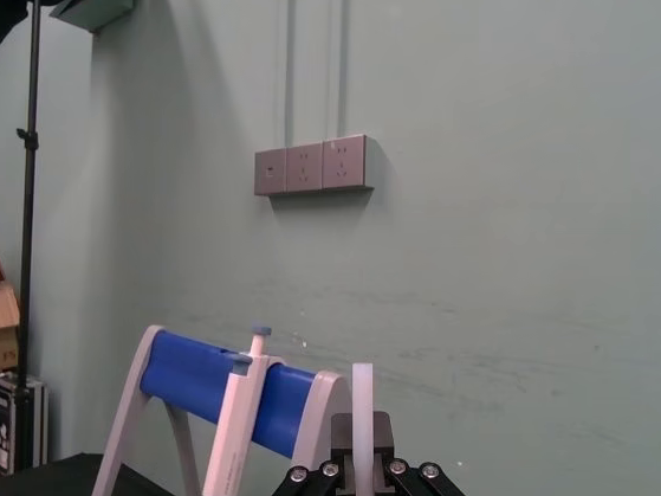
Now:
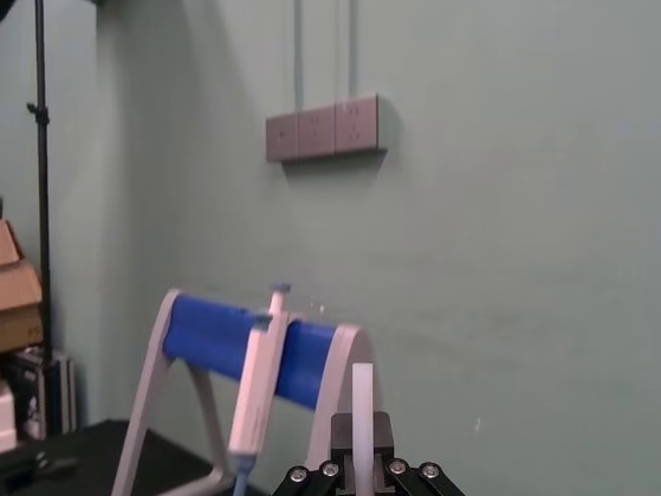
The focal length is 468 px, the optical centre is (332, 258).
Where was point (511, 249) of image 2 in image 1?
[493, 291]
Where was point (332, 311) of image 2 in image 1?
[315, 348]
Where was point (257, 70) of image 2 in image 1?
[248, 105]
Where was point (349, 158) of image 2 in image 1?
[336, 195]
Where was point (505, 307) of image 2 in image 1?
[486, 348]
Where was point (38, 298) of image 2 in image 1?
[16, 322]
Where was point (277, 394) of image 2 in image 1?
[253, 441]
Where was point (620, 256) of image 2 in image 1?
[598, 302]
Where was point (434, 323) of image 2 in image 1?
[416, 363]
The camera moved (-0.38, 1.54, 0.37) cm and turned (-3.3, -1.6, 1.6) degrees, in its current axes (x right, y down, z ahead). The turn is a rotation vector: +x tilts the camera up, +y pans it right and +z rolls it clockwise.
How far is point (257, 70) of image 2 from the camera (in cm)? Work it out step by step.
Same point in image 1: (248, 105)
Lens distortion: small
Corrected for the turn = (248, 105) rotated by (3.3, 1.6, -1.6) degrees = (255, 78)
Disparity in y = 78 − 70 = 8 px, too small to triangulate
Estimated depth ≈ 97.8 cm
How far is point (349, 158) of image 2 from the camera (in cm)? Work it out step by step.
Same point in image 1: (336, 195)
Lens distortion: small
Corrected for the turn = (336, 195) rotated by (3.3, 1.6, -1.6) degrees = (347, 167)
Disparity in y = 167 − 158 = 9 px, too small to triangulate
Estimated depth ≈ 83.8 cm
